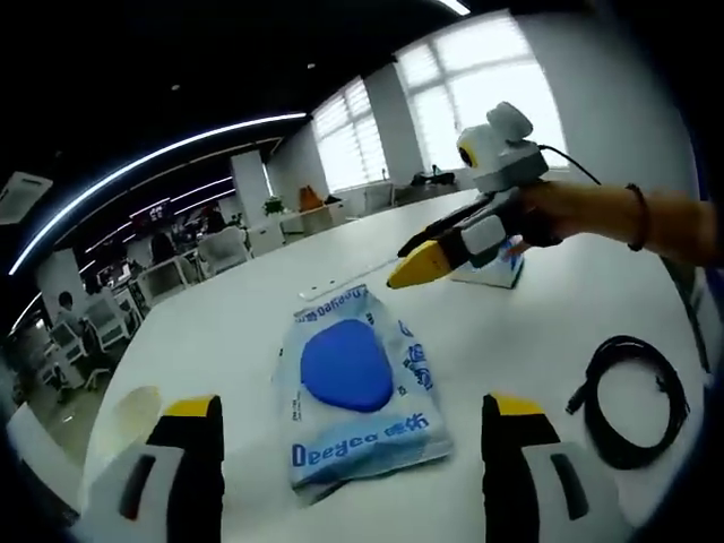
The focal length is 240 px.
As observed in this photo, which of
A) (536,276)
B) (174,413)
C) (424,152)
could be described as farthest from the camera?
(424,152)

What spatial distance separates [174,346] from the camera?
34.6 cm

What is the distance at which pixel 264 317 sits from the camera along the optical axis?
14.88 inches

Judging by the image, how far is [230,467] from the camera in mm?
131

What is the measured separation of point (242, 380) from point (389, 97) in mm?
3375

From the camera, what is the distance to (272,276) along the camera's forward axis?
0.583 m

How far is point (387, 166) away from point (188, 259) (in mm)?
2683

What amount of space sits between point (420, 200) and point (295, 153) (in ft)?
11.777

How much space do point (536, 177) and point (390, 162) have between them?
316.6 centimetres

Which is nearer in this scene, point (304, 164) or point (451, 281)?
point (451, 281)

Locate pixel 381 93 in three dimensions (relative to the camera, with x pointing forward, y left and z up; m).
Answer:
(2.431, -0.300, 2.568)

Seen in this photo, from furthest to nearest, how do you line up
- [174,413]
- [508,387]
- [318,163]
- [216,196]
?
[216,196] > [318,163] > [508,387] > [174,413]

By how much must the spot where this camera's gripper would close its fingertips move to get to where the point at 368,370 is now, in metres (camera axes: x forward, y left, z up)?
(0.067, -0.010, -0.020)

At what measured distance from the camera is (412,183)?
2416 millimetres

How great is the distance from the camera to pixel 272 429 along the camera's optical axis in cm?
17.0

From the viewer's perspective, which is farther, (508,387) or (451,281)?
(451,281)

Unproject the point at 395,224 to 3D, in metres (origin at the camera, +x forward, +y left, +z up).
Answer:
(0.798, -0.123, 0.210)

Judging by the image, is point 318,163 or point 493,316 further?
point 318,163

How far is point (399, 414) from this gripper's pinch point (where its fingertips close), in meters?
0.053

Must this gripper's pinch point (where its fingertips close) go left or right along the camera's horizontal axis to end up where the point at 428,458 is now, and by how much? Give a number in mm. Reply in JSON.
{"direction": "right", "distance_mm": 45}

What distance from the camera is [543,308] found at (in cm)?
22.0

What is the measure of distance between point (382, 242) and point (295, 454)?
0.547 meters

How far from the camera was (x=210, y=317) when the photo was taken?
43.6 cm

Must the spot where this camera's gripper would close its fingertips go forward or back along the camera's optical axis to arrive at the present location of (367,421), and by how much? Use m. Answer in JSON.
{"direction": "forward", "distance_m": 0.023}

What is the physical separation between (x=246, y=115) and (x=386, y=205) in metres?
3.014

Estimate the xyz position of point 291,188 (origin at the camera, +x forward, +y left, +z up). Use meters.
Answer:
(4.948, 1.533, 2.195)

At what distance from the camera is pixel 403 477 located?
11.4 centimetres
